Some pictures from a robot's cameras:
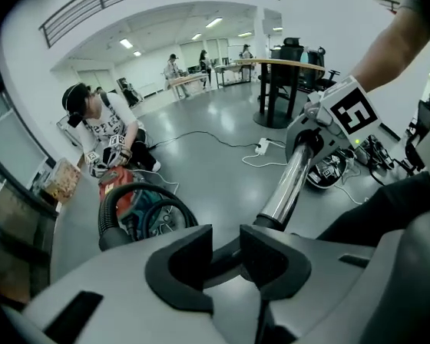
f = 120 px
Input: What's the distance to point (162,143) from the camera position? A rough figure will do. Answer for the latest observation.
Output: 149 cm.
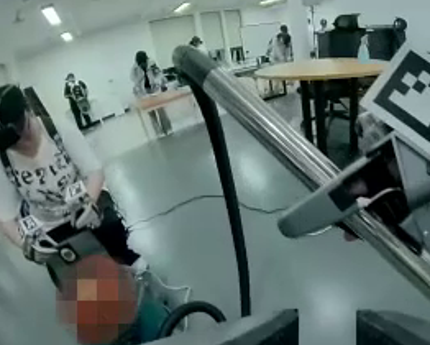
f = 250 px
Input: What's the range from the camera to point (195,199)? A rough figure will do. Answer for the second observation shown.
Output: 195 cm.
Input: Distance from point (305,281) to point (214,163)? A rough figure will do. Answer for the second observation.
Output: 158 cm.
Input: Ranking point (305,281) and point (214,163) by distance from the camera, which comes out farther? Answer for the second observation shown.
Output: Point (214,163).
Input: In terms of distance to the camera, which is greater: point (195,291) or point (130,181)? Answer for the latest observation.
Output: Point (130,181).
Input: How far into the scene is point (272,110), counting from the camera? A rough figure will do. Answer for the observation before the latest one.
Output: 114 cm.
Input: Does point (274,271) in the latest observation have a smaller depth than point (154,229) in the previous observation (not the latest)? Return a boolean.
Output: False
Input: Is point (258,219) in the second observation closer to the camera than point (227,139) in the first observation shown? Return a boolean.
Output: False
